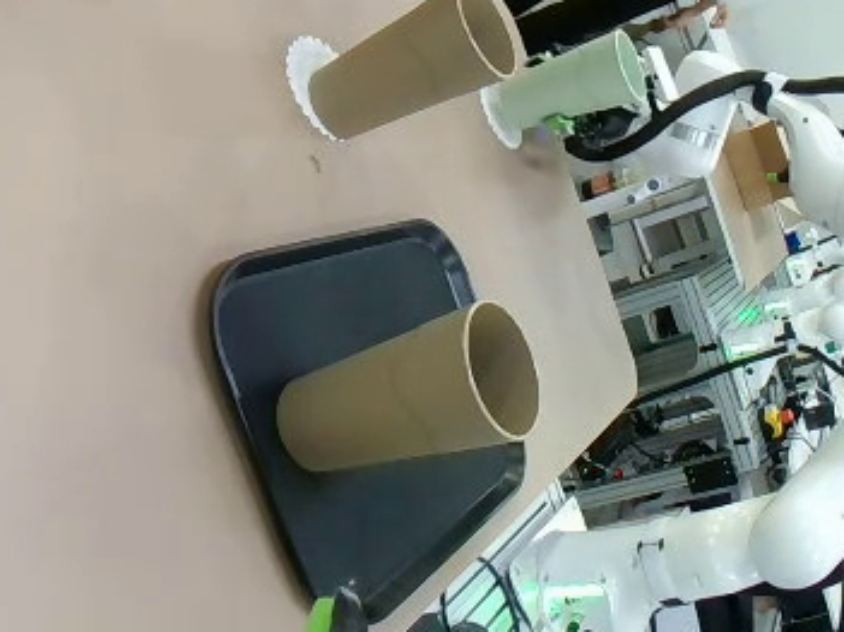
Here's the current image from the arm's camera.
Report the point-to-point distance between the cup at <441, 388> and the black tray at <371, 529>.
7.1 inches
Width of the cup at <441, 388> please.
2.8 inches
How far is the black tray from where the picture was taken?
24.2 inches
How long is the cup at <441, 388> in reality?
6.8 inches
